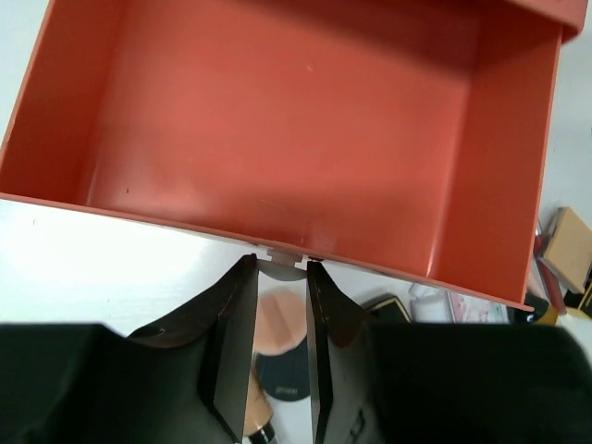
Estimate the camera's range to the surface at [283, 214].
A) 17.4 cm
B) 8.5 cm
A
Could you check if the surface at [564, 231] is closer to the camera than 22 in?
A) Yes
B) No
A
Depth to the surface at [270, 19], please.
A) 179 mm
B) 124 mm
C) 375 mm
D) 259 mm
A
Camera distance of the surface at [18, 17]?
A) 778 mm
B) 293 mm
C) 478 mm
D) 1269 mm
B
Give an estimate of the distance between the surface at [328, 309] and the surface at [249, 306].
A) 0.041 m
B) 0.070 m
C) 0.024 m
A
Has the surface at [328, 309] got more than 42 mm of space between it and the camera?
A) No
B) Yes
B
